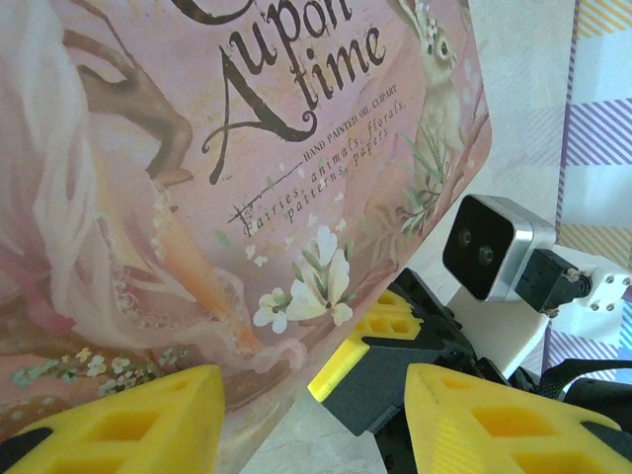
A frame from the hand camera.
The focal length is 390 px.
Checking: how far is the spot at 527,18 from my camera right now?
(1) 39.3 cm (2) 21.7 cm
(1) 39.3 cm

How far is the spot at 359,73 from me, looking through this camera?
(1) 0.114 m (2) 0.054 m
(1) 0.114 m

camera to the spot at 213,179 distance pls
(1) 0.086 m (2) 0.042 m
(1) 0.086 m

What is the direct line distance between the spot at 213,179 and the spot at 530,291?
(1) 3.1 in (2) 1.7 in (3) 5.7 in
(3) 5.7 in

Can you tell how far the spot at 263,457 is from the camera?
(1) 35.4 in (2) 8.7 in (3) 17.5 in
(2) 8.7 in

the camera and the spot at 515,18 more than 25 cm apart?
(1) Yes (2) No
(1) Yes

